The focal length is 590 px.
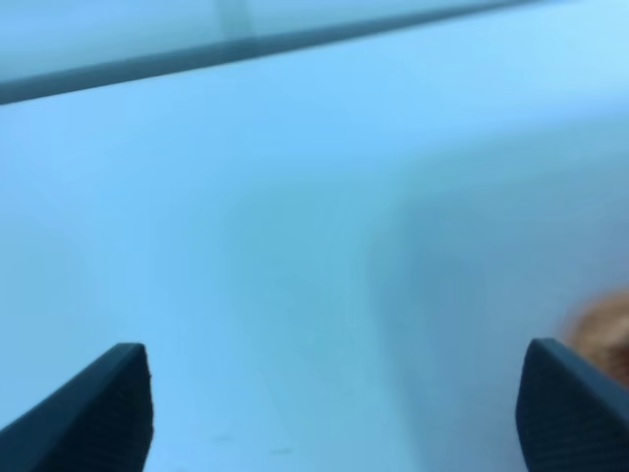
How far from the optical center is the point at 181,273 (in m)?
0.344

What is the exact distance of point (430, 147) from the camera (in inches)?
14.05

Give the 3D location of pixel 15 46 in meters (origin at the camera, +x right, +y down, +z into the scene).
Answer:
(-0.191, -0.121, 0.377)

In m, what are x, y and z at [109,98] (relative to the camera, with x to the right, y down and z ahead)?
(-0.122, -0.082, 0.350)

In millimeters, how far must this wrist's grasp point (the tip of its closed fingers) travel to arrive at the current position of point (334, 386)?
228

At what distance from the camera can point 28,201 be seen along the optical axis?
1.132 ft

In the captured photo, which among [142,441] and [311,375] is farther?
[311,375]

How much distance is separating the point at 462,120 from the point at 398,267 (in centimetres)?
9.7

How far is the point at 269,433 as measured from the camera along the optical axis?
34.3 centimetres

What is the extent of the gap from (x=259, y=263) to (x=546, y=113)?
194 mm

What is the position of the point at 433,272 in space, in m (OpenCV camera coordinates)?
(0.067, 0.019, 0.350)

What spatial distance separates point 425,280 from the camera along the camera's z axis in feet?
1.146

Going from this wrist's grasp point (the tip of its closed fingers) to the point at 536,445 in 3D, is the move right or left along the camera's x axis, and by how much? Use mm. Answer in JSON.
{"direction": "right", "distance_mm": 38}

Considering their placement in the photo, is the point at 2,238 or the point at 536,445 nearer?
the point at 536,445

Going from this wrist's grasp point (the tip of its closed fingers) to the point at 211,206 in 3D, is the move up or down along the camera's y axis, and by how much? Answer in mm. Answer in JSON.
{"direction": "up", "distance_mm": 49}

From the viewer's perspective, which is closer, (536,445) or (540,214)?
(536,445)

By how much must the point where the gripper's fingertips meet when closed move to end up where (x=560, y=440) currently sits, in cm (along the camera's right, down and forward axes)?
(3.9, 0.5, -1.8)

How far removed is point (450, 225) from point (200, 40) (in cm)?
20.3

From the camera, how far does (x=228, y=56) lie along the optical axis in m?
0.407

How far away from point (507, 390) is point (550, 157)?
0.461 ft

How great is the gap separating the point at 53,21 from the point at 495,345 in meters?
0.329

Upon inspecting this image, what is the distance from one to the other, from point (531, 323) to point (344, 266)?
0.376 feet

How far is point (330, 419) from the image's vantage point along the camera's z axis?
34.5cm

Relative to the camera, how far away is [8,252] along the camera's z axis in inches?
13.46

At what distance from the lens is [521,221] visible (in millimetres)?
355
